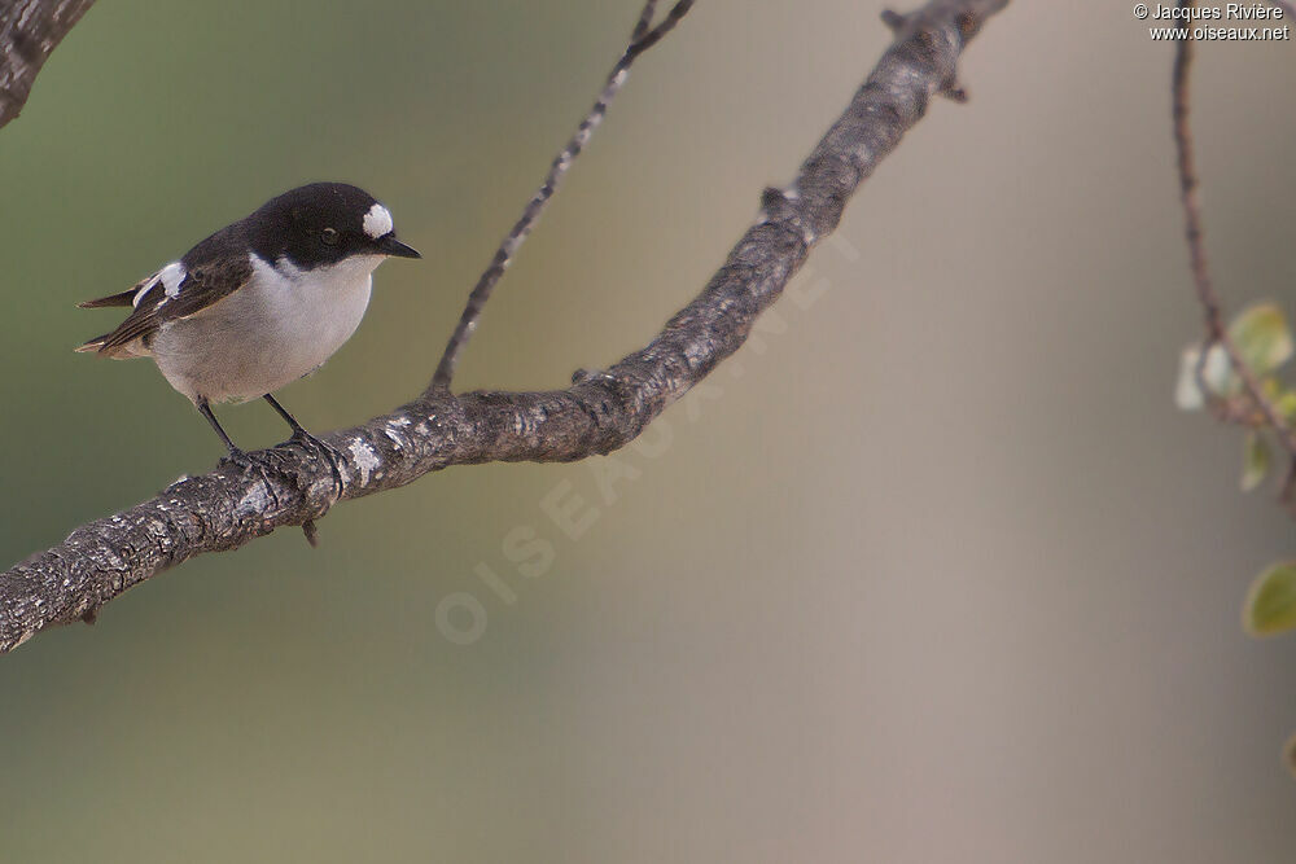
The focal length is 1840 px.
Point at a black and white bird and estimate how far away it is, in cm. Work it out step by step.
Position in the image: (258, 299)
Opposite edges: (118, 359), (390, 216)
Apparent size = sqrt((390 - 118)^2 + (359 - 216)^2) = 307 px
Real size: about 9.8 cm
Distance = focal length * real size / apparent size = 1840 * 9.8 / 307 = 58.7 cm
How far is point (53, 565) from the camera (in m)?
0.410
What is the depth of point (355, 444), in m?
0.494
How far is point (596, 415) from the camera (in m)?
0.519
